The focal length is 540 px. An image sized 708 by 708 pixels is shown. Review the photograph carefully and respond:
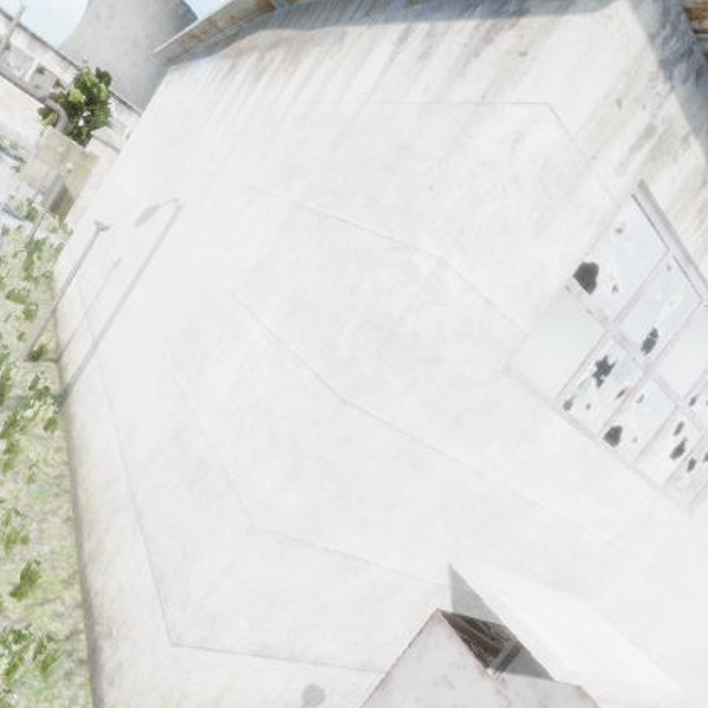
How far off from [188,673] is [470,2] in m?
7.14

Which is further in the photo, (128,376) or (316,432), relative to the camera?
(128,376)

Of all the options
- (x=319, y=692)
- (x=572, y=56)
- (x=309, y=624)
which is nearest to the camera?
(x=572, y=56)

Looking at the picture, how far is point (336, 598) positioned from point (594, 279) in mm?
10460

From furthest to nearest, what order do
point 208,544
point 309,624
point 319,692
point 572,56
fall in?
point 319,692 → point 309,624 → point 208,544 → point 572,56

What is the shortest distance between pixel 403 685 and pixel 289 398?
3852mm

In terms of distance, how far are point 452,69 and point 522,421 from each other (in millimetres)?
3561

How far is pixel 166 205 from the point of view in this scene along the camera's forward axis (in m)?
10.5

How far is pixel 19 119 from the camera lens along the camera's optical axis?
49.1 meters

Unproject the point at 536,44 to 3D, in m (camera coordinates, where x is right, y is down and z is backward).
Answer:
(1.47, -2.56, -4.68)

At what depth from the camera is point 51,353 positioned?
38.4 feet

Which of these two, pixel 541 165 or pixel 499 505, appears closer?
pixel 541 165

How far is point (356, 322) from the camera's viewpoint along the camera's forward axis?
472cm

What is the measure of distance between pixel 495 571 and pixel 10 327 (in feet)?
36.4

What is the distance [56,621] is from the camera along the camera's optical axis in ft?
18.1

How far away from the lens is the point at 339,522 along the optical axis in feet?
16.4

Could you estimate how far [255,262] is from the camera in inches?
260

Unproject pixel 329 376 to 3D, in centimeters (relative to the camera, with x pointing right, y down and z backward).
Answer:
(-24, 20, -465)

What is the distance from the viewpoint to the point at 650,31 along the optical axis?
451 centimetres

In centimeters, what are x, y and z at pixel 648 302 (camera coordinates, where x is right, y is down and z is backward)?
(606, -106, -1208)

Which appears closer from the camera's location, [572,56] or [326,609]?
[572,56]

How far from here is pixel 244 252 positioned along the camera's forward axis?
6962 mm

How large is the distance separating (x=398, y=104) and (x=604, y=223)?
2.41 meters
